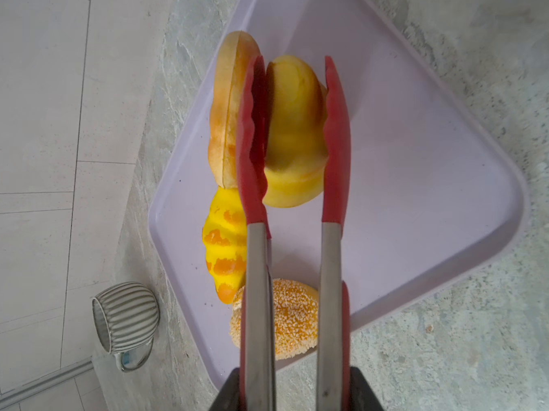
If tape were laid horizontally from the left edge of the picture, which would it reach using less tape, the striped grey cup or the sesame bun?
The striped grey cup.

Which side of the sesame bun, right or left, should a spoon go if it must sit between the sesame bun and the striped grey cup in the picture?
Left.

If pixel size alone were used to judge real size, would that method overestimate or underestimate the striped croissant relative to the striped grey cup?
Overestimate.

